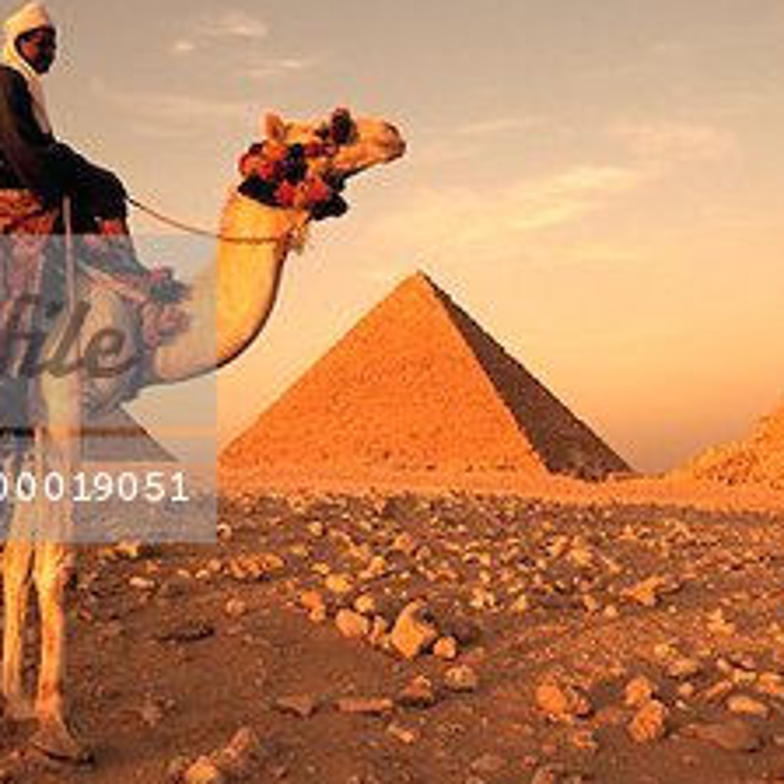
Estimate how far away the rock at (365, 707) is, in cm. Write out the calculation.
Opposite edges: (336, 705), (394, 706)
Physical size ≈ 28.6 cm
Apparent size = sqrt((394 - 336)^2 + (706 - 705)^2) = 58 px
Focal length ≈ 1180 px
Depth = focal length * physical size / apparent size = 1180 * 28.6 / 58 = 581.9 cm
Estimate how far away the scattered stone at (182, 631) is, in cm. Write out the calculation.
Opposite edges: (155, 637), (215, 627)
Physical size ≈ 36.6 cm
Apparent size = sqrt((215 - 155)^2 + (637 - 627)^2) = 61 px
Depth = focal length * physical size / apparent size = 1180 * 36.6 / 61 = 708.0 cm
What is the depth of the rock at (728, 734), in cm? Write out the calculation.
Opposite edges: (686, 734), (759, 734)
Physical size ≈ 33.2 cm
Apparent size = 759 - 686 = 73 px
Depth = focal length * physical size / apparent size = 1180 * 33.2 / 73 = 536.7 cm
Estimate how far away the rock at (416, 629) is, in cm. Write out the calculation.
Opposite edges: (413, 600), (413, 658)
Physical size ≈ 33.4 cm
Apparent size = 658 - 600 = 58 px
Depth = focal length * physical size / apparent size = 1180 * 33.4 / 58 = 679.5 cm
